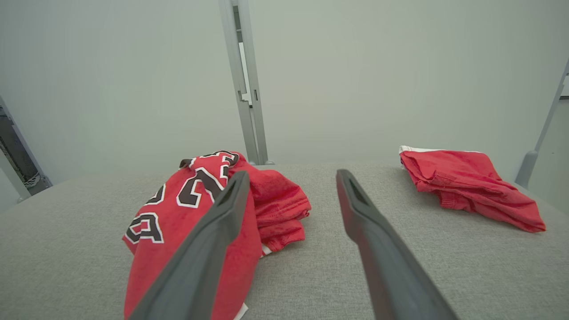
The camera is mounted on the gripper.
viewer distance to the point at (63, 173)	93 cm
range to the point at (66, 188)	49 cm
est. distance the point at (323, 150) to the point at (298, 280)	59 cm
camera distance difference the point at (169, 53) vs the point at (298, 280)	46 cm
distance camera to the point at (323, 150)	79 cm
the point at (310, 302) z distance from camera	21 cm
range the point at (66, 188) to the point at (169, 53)	47 cm
the point at (153, 17) depth value	65 cm
